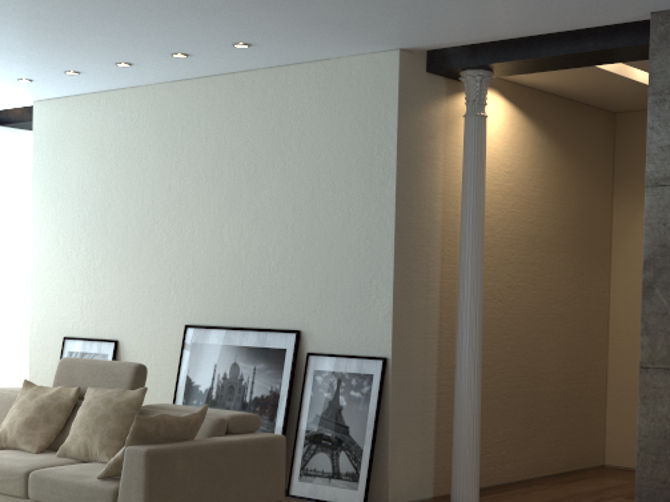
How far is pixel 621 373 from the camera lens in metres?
9.77

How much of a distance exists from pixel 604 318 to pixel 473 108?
2.80 m

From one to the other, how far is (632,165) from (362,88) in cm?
297

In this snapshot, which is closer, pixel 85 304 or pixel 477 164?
pixel 477 164

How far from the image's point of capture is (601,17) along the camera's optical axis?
6758 millimetres

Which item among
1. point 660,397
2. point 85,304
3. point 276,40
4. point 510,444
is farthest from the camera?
point 85,304

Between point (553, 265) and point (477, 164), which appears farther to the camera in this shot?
point (553, 265)

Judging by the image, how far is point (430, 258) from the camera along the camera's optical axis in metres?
8.01

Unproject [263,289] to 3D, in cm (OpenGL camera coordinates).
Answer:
(-51, -28, -850)

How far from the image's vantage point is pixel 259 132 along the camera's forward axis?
860cm

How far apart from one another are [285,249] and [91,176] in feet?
7.56

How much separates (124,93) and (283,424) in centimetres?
315

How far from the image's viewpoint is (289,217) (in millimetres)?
8358

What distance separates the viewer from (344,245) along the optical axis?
801 cm

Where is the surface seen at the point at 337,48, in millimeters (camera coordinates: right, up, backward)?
(22, 1317, -7847)

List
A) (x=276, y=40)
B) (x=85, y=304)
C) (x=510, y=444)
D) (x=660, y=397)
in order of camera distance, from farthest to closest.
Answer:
(x=85, y=304)
(x=510, y=444)
(x=276, y=40)
(x=660, y=397)

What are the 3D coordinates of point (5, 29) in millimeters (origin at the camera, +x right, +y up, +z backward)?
(-2059, 1379, -7672)

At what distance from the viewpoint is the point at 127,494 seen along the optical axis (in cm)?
596

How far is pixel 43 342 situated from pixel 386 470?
386cm

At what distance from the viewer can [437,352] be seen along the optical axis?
806 cm

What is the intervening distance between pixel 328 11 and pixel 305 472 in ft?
10.0

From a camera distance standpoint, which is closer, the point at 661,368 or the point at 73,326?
the point at 661,368

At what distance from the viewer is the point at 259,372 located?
838cm
